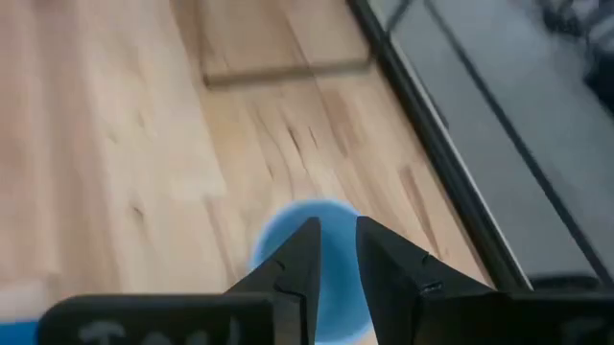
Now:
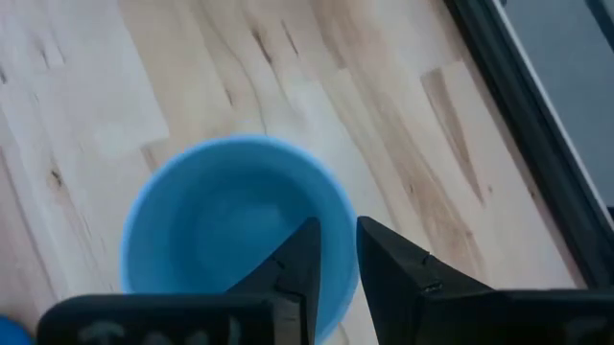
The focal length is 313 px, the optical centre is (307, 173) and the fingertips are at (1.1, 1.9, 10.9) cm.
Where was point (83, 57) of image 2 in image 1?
[170, 131]
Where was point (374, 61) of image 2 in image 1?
[367, 155]
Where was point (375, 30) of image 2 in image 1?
[367, 135]
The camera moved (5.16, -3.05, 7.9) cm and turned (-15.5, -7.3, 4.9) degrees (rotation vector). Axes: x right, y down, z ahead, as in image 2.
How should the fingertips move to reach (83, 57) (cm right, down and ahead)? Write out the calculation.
In image 1: (170, 131)
Lens distortion: small
Without the rotation = (170, 131) rotated by (15.5, 7.3, -4.9) degrees = (201, 55)
Parallax in x = 201 - 83 = 118 px
Pixels from centre = 201 - 307 = -106 px
Depth = (focal length × move right - pixels from centre × move ahead) / parallax = (313 × 5.16 - (-106) × 7.9) / 118 = (1615.08 - (-837.4)) / 118 = 2452.48 / 118 = 20.8 cm
Right of the camera ≈ -15.1 cm
Down from the camera ≈ -7.8 cm
From the fingertips = (right, down, depth) - fingertips = (-15.1, -7.8, 20.8) - (1.1, 1.9, 10.9) = (-16.2, -9.7, 9.9) cm
Would closing now pinch that exact spot? no
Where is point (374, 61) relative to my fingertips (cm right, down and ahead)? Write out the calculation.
In image 1: (367, 155)
Lens distortion: small
Without the rotation = (367, 155) rotated by (15.5, 7.3, -4.9) degrees = (409, 57)
Parallax in x = 409 - 374 = 35 px
Pixels from centre = 409 - 307 = 102 px
Depth = (focal length × move right - pixels from centre × move ahead) / parallax = (313 × 5.16 - 102 × 7.9) / 35 = (1615.08 - 805.8) / 35 = 809.28 / 35 = 23.1 cm
Right of the camera = (x - centre x) × depth / focal length = (374 - 307) × 23.1 / 313 = 4.9 cm
Down from the camera = (y - centre y) × depth / focal length = (61 - 173) × 23.1 / 313 = -8.3 cm
From the fingertips = (right, down, depth) - fingertips = (4.9, -8.3, 23.1) - (1.1, 1.9, 10.9) = (3.8, -10.2, 12.2) cm
Would closing now pinch that exact spot? no
